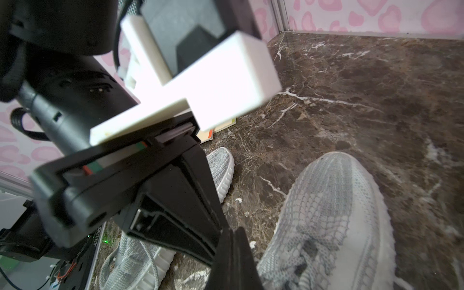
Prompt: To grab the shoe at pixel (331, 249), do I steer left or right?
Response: right

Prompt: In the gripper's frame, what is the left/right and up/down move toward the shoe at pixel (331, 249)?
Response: 3.3 in to the right, then 1.7 in down

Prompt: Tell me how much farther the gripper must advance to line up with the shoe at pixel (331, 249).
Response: about 0.9 in

